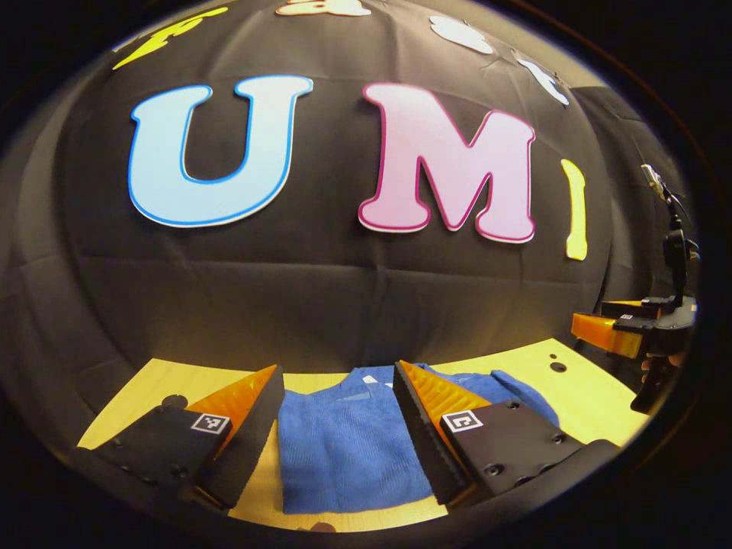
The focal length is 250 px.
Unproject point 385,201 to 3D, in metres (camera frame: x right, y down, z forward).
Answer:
(0.031, -0.121, 0.345)

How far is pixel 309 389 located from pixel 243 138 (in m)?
0.49

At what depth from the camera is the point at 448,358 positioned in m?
0.47

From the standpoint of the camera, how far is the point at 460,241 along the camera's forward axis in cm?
39.3

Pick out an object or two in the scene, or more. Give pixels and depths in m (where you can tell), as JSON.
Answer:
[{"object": "pale wooden table", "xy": [580, 396]}, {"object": "dark stand", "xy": [675, 252]}, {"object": "blue knitted garment", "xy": [344, 446], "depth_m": 0.248}]

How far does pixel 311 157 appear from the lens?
31.4cm

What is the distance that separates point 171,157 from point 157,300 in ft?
0.92

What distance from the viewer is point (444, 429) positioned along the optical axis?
2.58 inches

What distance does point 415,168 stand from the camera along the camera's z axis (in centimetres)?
33.7

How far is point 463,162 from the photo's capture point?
1.147ft

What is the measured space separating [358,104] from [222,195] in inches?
10.63

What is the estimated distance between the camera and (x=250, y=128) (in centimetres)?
27.4

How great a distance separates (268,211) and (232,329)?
0.23m

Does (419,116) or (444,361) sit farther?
(444,361)

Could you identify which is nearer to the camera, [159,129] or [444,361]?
[159,129]

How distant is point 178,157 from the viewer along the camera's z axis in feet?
0.84

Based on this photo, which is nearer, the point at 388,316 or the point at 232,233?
the point at 232,233

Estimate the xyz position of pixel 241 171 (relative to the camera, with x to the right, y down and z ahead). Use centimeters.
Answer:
(-17.5, -17.2, 29.1)
